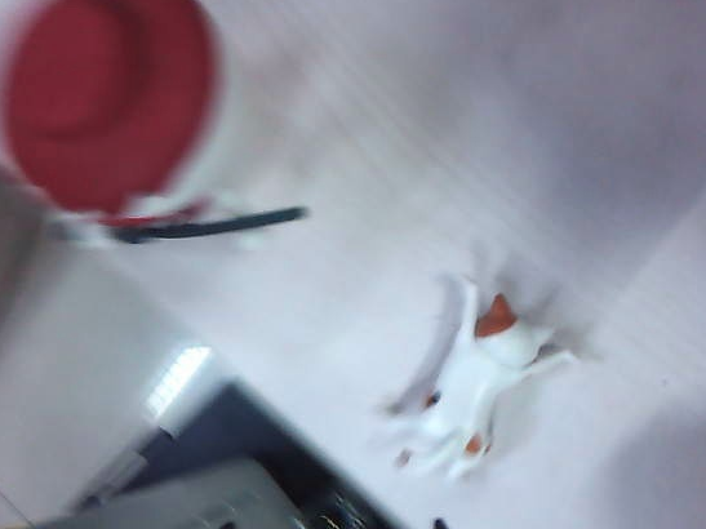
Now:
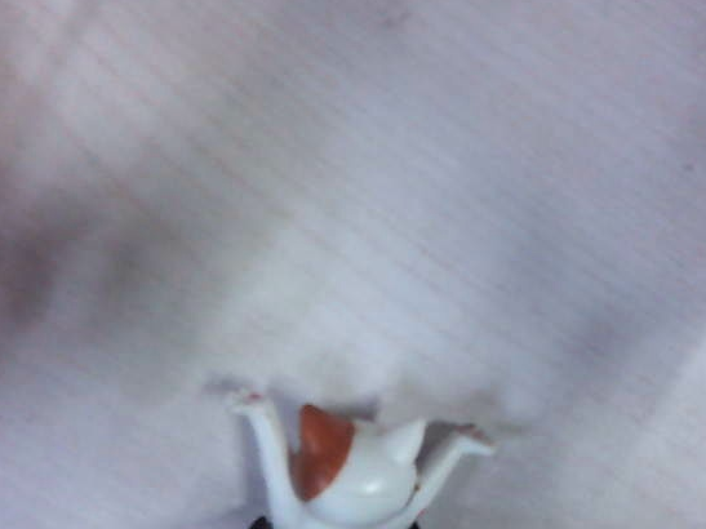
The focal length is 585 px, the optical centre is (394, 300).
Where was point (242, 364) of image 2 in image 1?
[403, 235]
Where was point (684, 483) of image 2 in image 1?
[635, 318]
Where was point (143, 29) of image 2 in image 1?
[378, 63]
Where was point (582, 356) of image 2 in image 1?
[586, 245]
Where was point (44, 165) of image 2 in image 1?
[318, 126]
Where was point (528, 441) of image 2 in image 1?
[551, 289]
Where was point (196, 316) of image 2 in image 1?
[383, 208]
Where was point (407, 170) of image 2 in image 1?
[502, 141]
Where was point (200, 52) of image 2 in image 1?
[405, 76]
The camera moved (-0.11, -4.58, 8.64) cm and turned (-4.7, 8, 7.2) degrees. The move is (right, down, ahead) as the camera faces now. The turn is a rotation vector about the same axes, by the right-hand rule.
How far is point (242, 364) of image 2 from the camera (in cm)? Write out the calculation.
Same point in image 1: (403, 235)
Lens distortion: small
Corrected for the turn = (403, 235) rotated by (4.7, -8, -7.2) degrees = (309, 190)
Shift in y = 190 - 364 = -174 px
Pixels from centre = 190 - 300 = -110 px
Depth = (focal length * move down - pixels from centre * move ahead) / shift = (585 * (-4.58) - (-110) * 8.64) / (-174) = (-2679.3 - (-950.4)) / (-174) = -1728.9 / (-174) = 9.9 cm
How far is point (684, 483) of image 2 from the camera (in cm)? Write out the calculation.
Same point in image 1: (635, 318)
Lens distortion: small
Corrected for the turn = (635, 318) rotated by (4.7, -8, -7.2) degrees = (542, 246)
Shift in y = 246 - 483 = -237 px
Pixels from centre = 246 - 300 = -54 px
Depth = (focal length * move down - pixels from centre * move ahead) / shift = (585 * (-4.58) - (-54) * 8.64) / (-237) = (-2679.3 - (-466.56)) / (-237) = -2212.74 / (-237) = 9.3 cm
